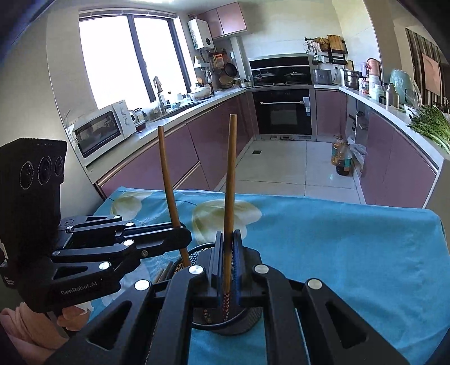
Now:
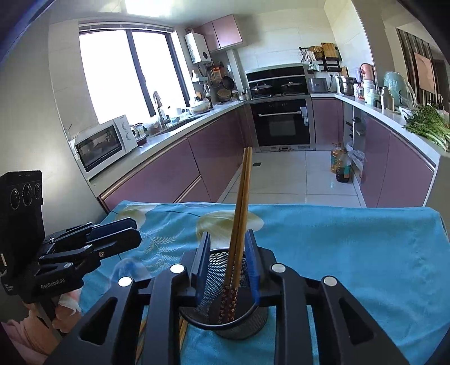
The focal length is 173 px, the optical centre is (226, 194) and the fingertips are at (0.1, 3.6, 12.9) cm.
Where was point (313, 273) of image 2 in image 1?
[309, 269]
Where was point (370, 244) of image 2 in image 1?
[368, 243]
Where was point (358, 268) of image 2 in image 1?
[354, 268]
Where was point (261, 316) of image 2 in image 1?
[255, 313]
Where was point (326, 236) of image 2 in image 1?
[324, 231]
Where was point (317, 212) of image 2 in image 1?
[316, 206]
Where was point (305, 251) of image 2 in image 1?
[302, 244]
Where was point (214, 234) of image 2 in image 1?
[211, 224]
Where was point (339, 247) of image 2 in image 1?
[337, 243]
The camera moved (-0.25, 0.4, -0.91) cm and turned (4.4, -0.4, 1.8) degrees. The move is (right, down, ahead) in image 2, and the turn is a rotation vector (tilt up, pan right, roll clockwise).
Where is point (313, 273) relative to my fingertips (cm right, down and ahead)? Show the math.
In image 1: (309, 269)
Lens distortion: too large to triangulate
Estimated depth ≈ 20.3 cm
Right of the camera ≈ 12.3 cm
Down from the camera ≈ 11.2 cm
Offset = (right, down, depth) − fingertips = (12.3, 11.2, 20.3) − (0.1, 3.6, 12.9) = (12.2, 7.6, 7.4) cm
Is that point where the fingertips would close? no
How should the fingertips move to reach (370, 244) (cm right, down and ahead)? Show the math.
In image 1: (368, 243)
Lens distortion: too large to triangulate
Estimated depth ≈ 19.5 cm
Right of the camera ≈ 23.0 cm
Down from the camera ≈ 8.0 cm
Offset = (right, down, depth) − fingertips = (23.0, 8.0, 19.5) − (0.1, 3.6, 12.9) = (22.9, 4.4, 6.6) cm
Is that point where the fingertips would close? no
